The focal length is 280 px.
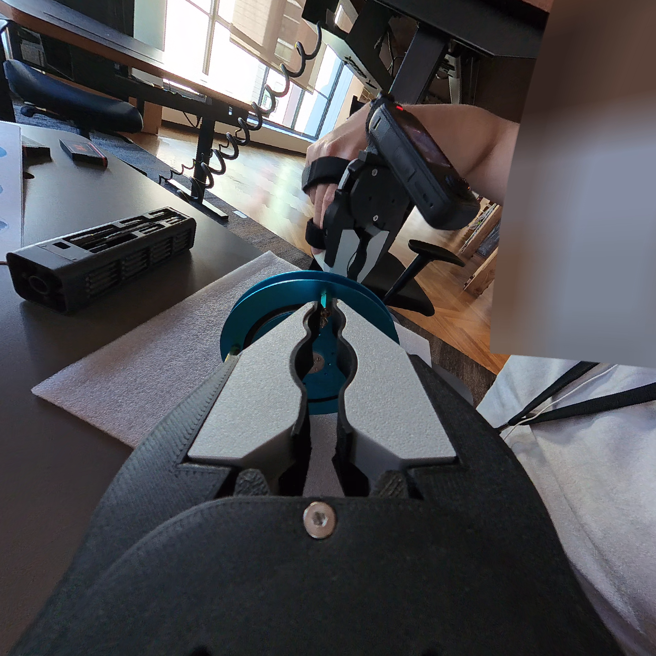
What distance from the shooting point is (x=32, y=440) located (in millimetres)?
146

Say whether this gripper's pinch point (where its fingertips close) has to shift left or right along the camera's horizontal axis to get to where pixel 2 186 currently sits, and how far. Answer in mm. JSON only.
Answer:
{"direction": "left", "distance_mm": 328}

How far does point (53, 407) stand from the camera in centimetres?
16.1

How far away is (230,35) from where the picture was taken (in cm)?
345.0

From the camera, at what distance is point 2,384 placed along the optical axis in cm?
16.0

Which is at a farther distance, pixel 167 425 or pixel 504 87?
pixel 504 87

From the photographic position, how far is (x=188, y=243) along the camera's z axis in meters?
0.333

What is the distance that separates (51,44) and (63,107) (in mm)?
526

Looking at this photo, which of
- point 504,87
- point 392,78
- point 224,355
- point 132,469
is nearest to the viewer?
point 132,469

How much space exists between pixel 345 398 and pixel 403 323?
2059mm

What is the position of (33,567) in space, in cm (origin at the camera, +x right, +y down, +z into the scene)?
(-12.4, 10.1, 11.6)

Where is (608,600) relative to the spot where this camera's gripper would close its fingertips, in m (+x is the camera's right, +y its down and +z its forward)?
(0.208, 0.215, 0.050)

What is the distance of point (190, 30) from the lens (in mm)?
3147

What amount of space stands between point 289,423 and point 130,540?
0.121ft

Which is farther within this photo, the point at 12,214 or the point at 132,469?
the point at 12,214

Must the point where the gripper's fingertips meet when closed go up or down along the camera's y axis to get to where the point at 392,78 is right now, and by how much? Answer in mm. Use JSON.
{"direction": "up", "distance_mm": 834}

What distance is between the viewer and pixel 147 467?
63mm

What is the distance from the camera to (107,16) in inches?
58.15

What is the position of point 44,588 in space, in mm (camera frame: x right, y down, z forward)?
(-117, 107, 113)

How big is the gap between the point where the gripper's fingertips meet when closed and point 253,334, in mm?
54

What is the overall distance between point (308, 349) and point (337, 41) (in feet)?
2.980

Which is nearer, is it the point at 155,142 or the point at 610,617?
the point at 610,617

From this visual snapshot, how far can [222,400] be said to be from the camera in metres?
0.079

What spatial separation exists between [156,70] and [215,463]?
1.599 meters

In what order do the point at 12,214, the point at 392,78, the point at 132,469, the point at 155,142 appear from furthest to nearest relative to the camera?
1. the point at 155,142
2. the point at 392,78
3. the point at 12,214
4. the point at 132,469

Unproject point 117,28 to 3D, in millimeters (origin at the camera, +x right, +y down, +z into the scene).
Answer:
(-1153, -1639, 1506)

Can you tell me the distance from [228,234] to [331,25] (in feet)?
2.130
